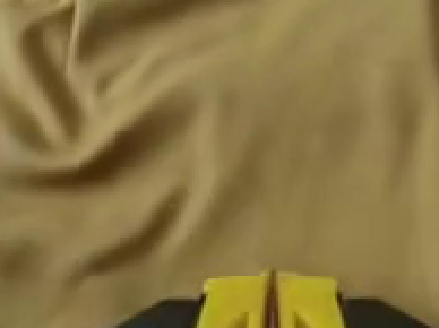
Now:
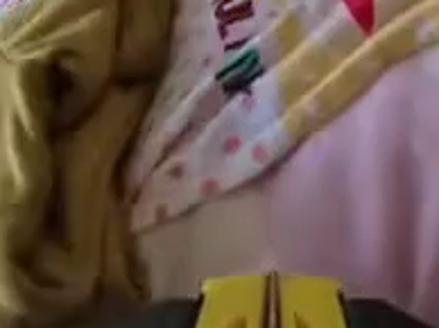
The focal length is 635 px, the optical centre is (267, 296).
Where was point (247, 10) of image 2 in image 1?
out of view
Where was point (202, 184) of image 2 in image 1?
out of view
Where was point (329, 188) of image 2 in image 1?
out of view
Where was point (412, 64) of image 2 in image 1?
out of view
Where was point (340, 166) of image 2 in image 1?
out of view
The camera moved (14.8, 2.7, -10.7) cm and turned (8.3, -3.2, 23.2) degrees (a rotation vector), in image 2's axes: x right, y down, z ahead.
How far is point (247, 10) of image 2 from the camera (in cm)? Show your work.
Same point in image 1: out of view, so can't triangulate
Estimated depth ≈ 33.8 cm
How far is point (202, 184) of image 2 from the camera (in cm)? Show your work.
Same point in image 1: out of view, so can't triangulate
Estimated depth ≈ 28.7 cm
